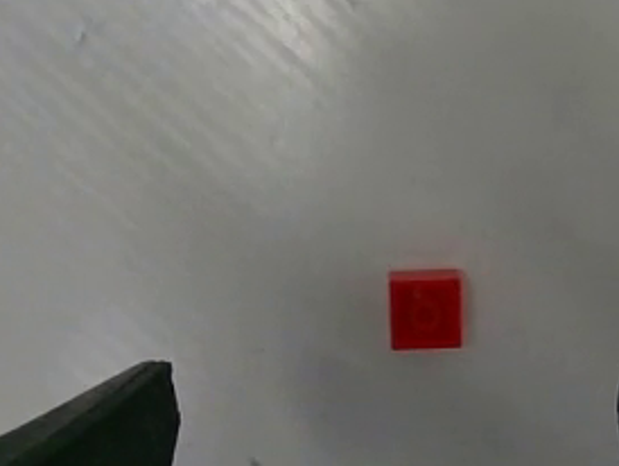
* **the small red lego near (425, 311) camera range (m):** 0.195
* **the point at (154, 48) camera range (m):** 0.197
* **the point at (504, 439) camera range (m):** 0.207
* **the point at (170, 254) camera range (m):** 0.206
* **the point at (491, 48) camera range (m):** 0.190
* **the point at (218, 91) camera range (m):** 0.197
* **the point at (608, 1) distance from viewpoint (m):** 0.185
* **the point at (245, 139) depth (m):** 0.199
